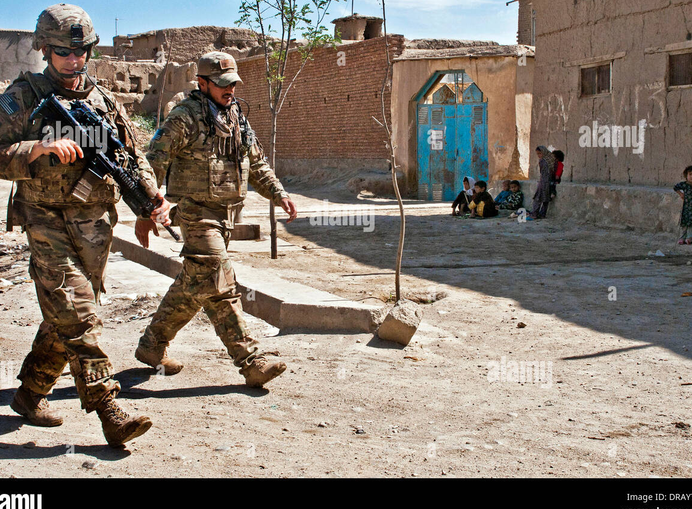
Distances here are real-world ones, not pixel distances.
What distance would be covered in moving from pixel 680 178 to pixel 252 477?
9.01 metres

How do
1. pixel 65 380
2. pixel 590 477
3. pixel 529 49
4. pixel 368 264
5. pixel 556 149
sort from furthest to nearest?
pixel 529 49
pixel 556 149
pixel 368 264
pixel 65 380
pixel 590 477

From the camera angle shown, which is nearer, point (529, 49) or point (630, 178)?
point (630, 178)

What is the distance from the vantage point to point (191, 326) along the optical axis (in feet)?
17.5

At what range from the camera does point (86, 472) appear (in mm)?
2745

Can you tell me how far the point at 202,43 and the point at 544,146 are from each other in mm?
15955

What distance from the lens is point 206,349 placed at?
4711 mm

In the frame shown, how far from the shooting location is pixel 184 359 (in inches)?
175

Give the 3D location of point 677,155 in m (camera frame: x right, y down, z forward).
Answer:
(4.50, -1.35, 10.09)

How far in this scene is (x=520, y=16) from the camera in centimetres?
3071

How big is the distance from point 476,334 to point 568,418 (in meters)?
1.63

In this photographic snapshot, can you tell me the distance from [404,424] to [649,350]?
1994 mm

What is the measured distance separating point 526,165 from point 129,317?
40.0 feet

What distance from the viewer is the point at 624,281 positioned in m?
6.88

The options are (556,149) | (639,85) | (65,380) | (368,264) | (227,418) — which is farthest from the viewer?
(556,149)

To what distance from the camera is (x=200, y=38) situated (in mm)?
25247

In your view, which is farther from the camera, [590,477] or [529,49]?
[529,49]

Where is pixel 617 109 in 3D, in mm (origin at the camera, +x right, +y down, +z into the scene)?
(4089, -2186, 11187)

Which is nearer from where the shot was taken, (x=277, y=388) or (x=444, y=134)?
(x=277, y=388)

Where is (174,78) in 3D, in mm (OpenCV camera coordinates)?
(-4964, -5104, 21482)

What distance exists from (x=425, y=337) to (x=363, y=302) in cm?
52

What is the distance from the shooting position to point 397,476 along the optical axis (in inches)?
109

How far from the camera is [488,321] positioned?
5415 mm
